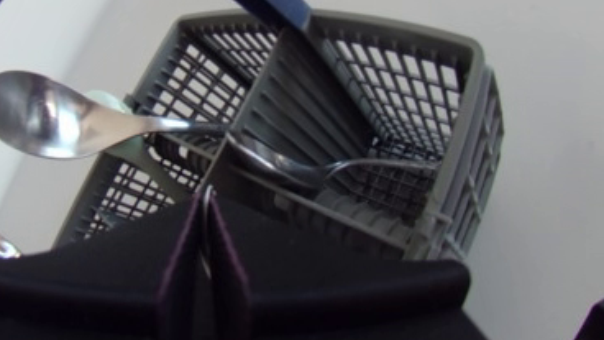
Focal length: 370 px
For point (311, 46) and point (76, 191), whose distance to the camera is larger?

point (76, 191)

Which is farther away in this picture, point (488, 86) or point (521, 125)?

point (521, 125)

Let me know whether the spoon at (30, 109) is farther from the camera than 18 centimetres. Yes or no?

no

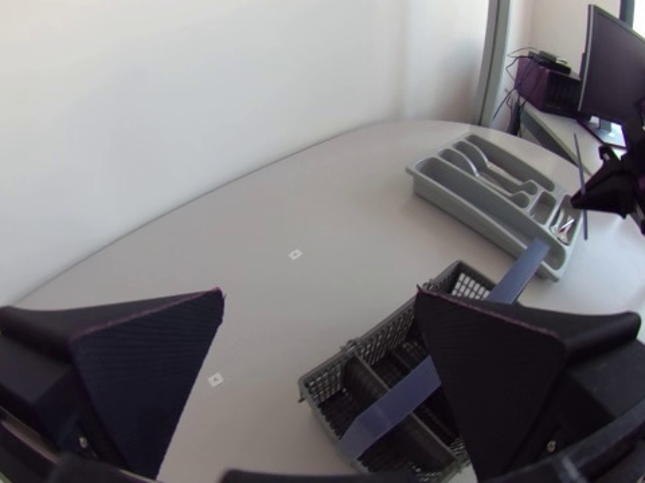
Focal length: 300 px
For point (253, 125) and the basket at (364, 383), whose distance to the camera is larger?

point (253, 125)

Which is farther away in this picture, point (518, 18) or point (331, 175)?

point (518, 18)

Let me know whether point (319, 278) is farther from the camera than 100 centimetres. Yes or no?

no

